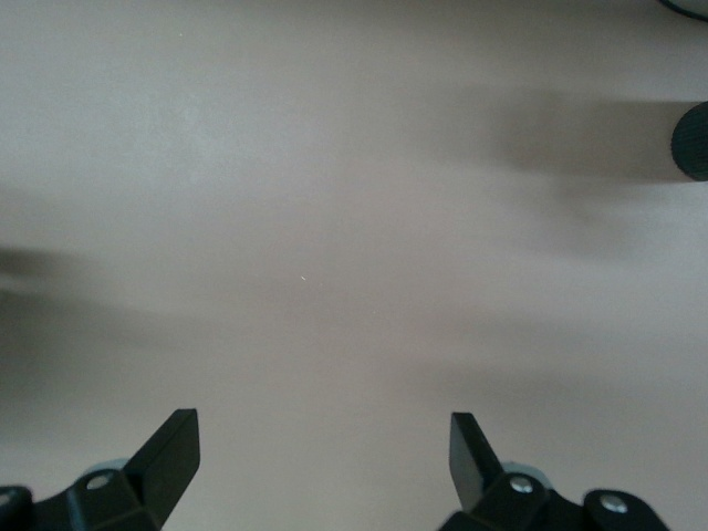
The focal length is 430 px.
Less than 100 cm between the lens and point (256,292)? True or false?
True
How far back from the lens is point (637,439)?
57.2 cm
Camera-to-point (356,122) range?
53.0 cm
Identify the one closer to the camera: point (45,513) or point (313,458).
Point (45,513)
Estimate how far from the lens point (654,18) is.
50.4 cm
